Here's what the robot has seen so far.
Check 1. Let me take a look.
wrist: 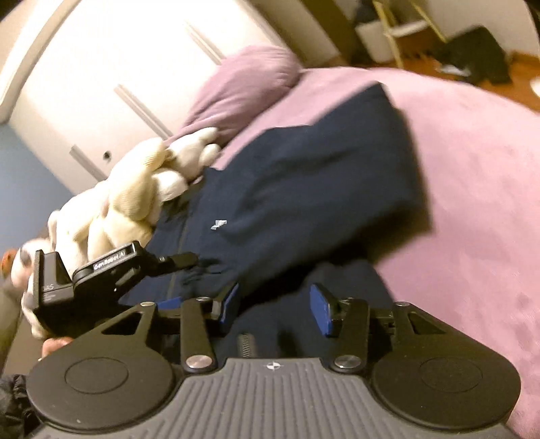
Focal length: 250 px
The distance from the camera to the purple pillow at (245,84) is 70.7 cm.
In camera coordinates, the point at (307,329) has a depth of 15.2 cm.
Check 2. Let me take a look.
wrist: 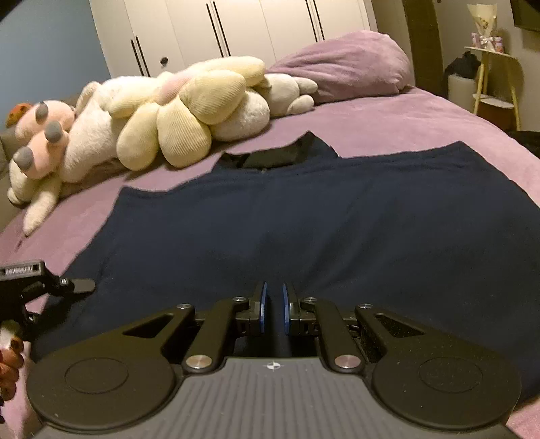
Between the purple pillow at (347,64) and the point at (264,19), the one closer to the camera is the purple pillow at (347,64).
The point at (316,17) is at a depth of 145.4 cm.
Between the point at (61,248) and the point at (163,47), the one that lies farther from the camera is the point at (163,47).
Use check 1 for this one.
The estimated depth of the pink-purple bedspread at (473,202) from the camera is 13.8 cm.
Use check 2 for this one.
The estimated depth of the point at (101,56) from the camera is 159.9 cm.
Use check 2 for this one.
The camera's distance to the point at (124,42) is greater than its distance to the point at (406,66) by 91.3 cm.
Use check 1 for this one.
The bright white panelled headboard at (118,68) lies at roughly 152.3 cm from the camera.
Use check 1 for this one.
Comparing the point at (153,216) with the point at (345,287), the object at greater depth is the point at (153,216).
